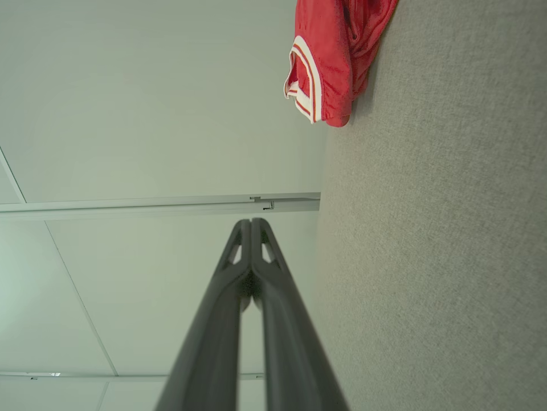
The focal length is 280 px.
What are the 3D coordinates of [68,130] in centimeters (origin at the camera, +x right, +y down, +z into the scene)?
(-55.5, -20.4, 69.8)

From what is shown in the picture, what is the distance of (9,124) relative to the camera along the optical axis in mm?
669

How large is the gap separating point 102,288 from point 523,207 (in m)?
1.162

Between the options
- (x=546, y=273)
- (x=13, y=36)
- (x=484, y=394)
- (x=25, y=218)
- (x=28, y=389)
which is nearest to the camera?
(x=546, y=273)

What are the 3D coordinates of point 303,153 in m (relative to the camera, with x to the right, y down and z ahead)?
(0.088, -0.149, 0.814)

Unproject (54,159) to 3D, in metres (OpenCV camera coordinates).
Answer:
(-0.624, -0.132, 0.731)

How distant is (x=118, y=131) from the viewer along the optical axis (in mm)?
716

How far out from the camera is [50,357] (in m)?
1.157

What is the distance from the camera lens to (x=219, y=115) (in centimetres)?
72.8

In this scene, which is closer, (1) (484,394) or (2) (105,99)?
(1) (484,394)

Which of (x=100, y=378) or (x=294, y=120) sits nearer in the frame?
(x=294, y=120)

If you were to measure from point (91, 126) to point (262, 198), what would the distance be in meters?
0.521

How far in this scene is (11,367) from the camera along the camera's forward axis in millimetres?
1183

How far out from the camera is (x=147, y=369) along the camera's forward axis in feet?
4.047

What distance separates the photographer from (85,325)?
1.067m

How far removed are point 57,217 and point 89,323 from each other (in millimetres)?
516

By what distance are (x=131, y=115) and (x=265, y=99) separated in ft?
1.162

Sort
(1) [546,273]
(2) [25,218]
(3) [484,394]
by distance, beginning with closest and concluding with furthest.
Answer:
(1) [546,273] < (3) [484,394] < (2) [25,218]

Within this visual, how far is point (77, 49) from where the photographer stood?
60.8 cm

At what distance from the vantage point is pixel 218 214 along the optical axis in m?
0.877

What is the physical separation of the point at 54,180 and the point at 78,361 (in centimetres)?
92.2

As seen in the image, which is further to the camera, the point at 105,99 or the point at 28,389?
the point at 28,389

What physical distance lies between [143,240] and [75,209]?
0.757 ft
